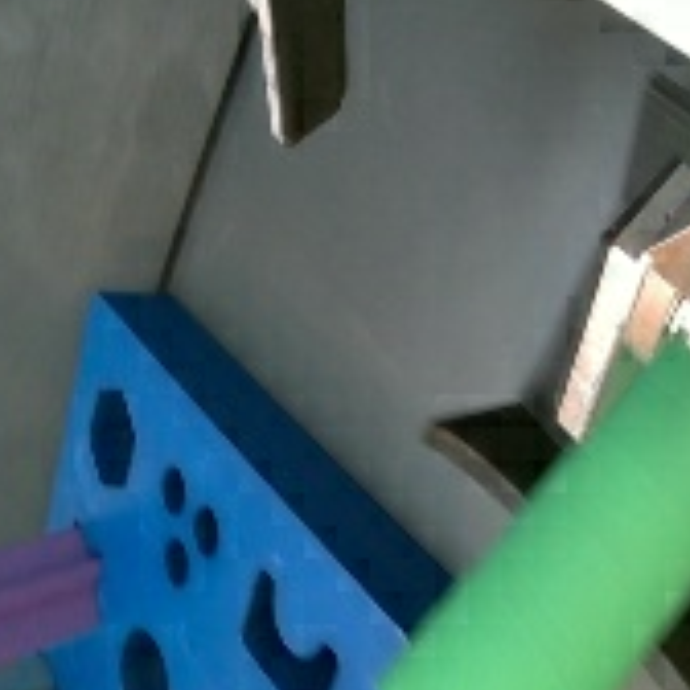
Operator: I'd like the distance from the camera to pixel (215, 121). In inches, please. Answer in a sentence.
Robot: The range from the camera to pixel (215, 121) is 14.6 in.
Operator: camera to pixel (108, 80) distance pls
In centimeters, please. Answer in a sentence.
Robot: Pixel (108, 80) sits 35.2 cm from the camera.
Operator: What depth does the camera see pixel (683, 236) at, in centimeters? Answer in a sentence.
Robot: From where the picture was taken, pixel (683, 236) is about 10.0 cm away.
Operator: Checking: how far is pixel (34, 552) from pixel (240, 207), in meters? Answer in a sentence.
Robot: Pixel (240, 207) lies at a distance from pixel (34, 552) of about 0.175 m.
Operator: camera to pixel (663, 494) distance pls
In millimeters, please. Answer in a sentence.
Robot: Measured from the camera, pixel (663, 494) is 162 mm away.
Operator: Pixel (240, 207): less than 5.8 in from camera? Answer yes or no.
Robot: no
